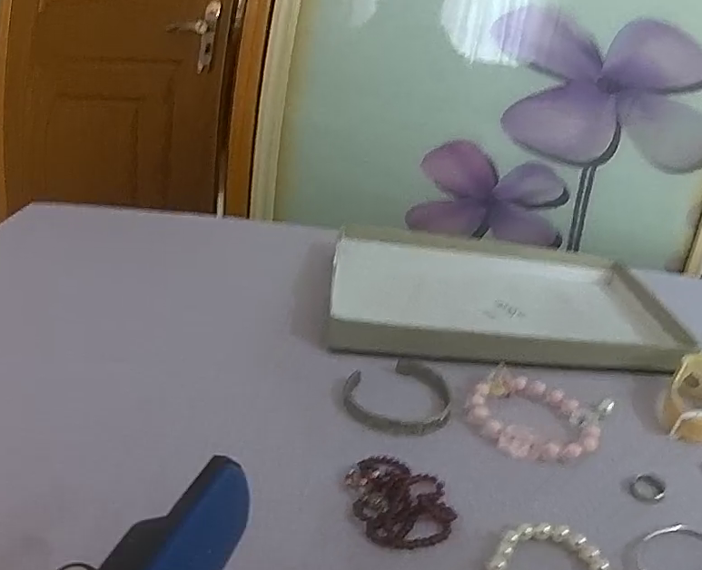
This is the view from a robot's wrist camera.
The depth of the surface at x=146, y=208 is 1508 millimetres.
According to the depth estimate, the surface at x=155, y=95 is 1372 millimetres from the camera.
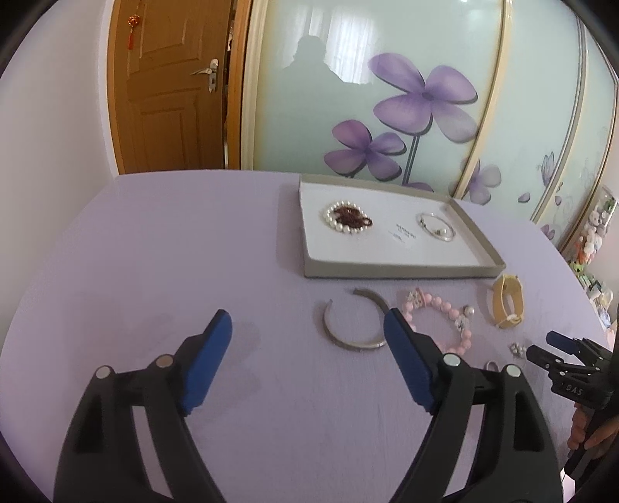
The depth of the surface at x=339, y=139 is 690 millimetres.
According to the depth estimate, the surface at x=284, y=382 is 160 millimetres from the camera.
